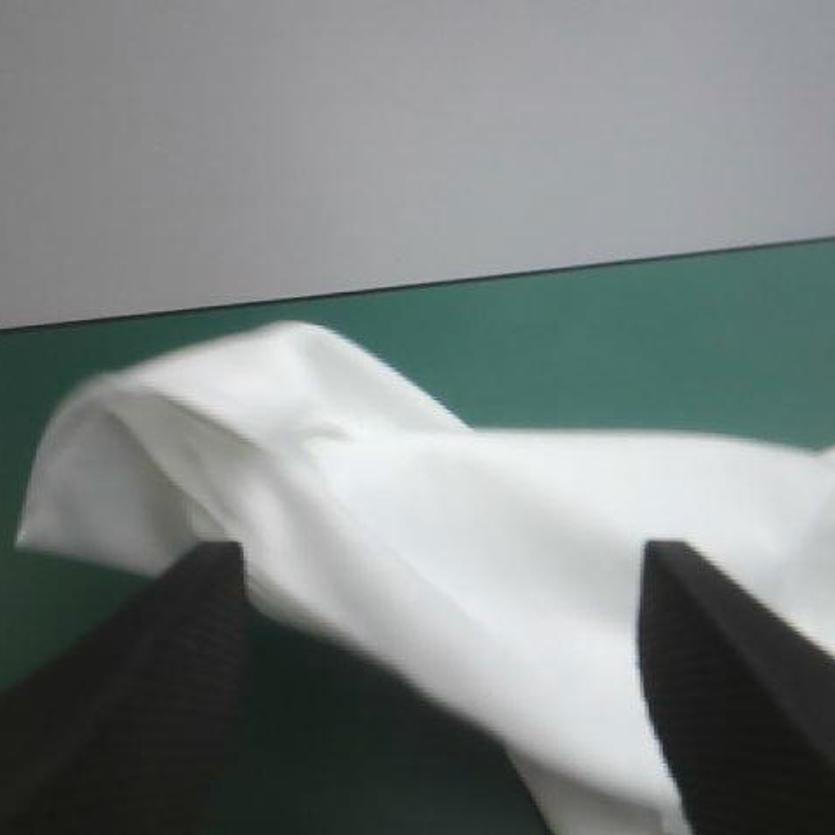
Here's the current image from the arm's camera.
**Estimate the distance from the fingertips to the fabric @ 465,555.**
I'd put it at 146 mm.

